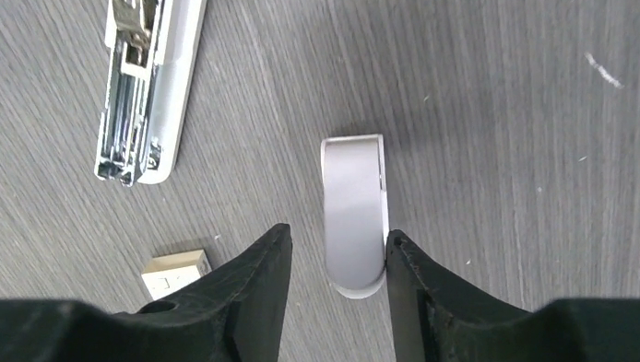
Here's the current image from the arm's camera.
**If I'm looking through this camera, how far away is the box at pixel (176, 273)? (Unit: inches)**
Roughly 8.1 inches from the viewpoint.

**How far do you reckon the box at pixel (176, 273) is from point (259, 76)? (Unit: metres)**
Approximately 0.107 metres.

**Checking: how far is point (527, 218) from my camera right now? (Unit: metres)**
Close to 0.202 metres.

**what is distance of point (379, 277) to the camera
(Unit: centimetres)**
Approximately 14.6 centimetres.

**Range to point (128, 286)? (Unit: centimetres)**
23.2 centimetres from the camera.

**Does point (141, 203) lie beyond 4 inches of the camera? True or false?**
True.

